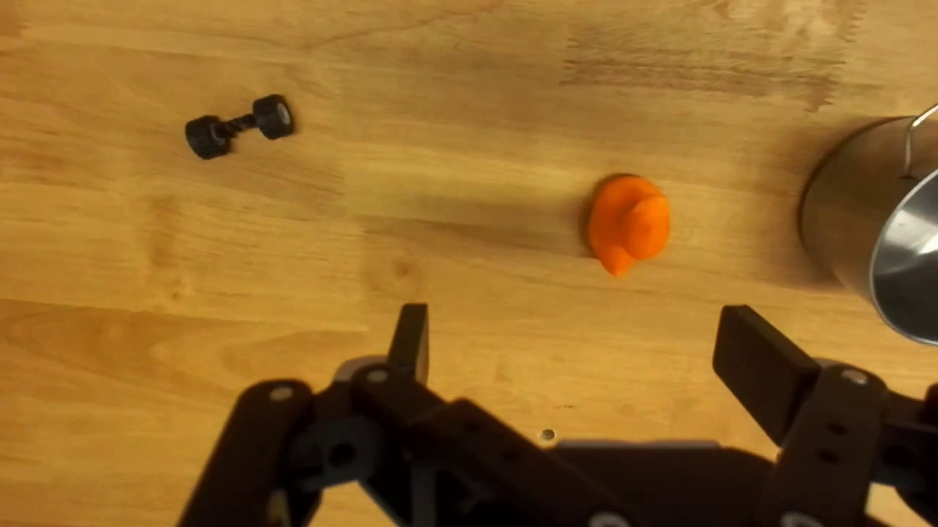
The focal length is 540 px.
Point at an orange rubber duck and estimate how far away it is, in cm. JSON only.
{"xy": [630, 213], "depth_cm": 25.9}
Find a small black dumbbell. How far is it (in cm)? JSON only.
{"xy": [209, 132], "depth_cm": 27.8}
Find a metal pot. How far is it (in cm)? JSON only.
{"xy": [868, 217], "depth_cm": 23.8}
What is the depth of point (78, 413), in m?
0.372
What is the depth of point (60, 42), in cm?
27.4
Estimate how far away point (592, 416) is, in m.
0.357
